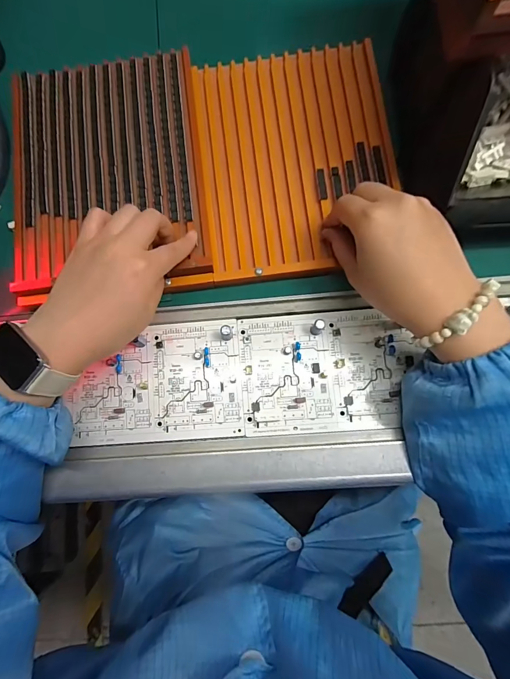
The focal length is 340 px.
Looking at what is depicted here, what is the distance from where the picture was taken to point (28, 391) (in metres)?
0.207

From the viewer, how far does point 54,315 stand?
0.222m

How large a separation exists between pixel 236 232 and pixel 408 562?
0.504m

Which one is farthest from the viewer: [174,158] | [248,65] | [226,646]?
[248,65]

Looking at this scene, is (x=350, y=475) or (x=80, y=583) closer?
(x=350, y=475)

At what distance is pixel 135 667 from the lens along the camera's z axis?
196 mm

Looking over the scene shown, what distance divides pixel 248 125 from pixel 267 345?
222mm

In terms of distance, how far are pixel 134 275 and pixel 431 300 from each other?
202 millimetres

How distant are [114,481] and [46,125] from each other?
1.150 ft

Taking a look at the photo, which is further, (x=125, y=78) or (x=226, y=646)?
(x=125, y=78)

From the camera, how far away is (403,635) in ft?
1.456

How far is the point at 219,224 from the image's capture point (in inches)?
12.96

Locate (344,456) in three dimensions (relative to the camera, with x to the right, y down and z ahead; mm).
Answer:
(75, 104, 294)

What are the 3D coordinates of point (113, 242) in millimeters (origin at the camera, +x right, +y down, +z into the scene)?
(-104, -69, 239)

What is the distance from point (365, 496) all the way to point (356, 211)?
0.389 metres

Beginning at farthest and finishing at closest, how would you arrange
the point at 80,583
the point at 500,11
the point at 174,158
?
the point at 80,583
the point at 174,158
the point at 500,11

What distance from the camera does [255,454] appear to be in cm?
28.9

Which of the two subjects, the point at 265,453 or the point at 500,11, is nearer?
the point at 500,11

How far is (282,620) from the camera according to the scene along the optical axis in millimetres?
247

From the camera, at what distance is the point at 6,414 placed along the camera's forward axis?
19.6 centimetres

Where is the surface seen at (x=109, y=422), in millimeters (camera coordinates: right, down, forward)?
(-141, 82, 301)

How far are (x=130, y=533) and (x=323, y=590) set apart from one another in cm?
26.3

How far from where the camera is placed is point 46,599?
86.5 cm
